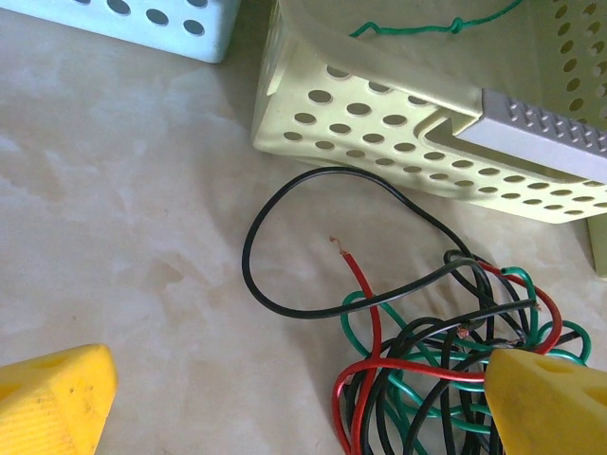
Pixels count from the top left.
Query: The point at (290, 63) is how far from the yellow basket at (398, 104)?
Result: 1.5 in.
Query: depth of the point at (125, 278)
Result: 5.6 in.
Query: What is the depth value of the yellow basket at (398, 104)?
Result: 4.9 in.
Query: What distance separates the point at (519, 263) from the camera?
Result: 8.2 in.
